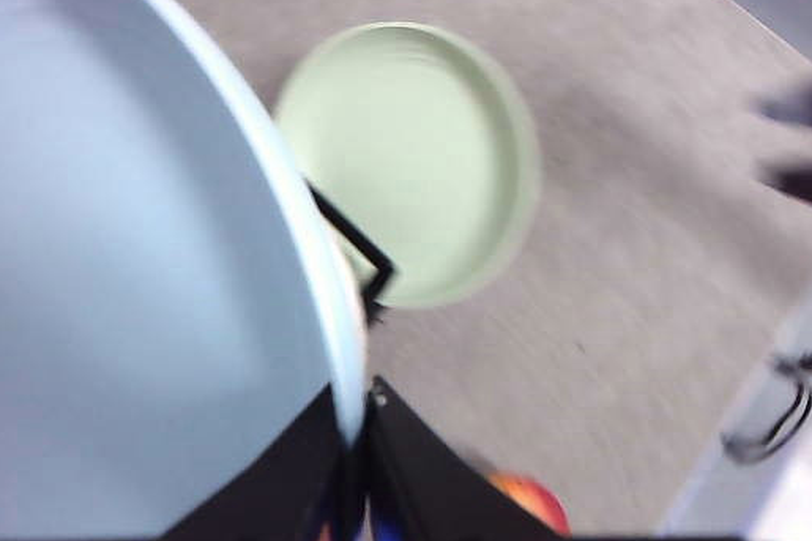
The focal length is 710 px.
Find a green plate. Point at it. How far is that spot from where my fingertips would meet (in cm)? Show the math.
Where the fingertips would meet: pixel (356, 401), depth ≈ 13.3 cm
Green plate: pixel (417, 161), depth ≈ 51.4 cm
Forward = object depth - fingertip depth = 51.4 - 13.3 = 38.1 cm
Right of the fingertips ≈ 4.3 cm
Down from the fingertips ≈ -9.6 cm
Total distance = sqrt(forward^2 + right^2 + down^2) = sqrt(38.1^2 + 4.3^2 + (-9.6)^2) = 39.5 cm
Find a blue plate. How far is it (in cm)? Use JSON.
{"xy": [48, 242], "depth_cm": 16.5}
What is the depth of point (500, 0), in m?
0.77
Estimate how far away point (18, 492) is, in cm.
18.8
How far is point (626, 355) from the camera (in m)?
0.60
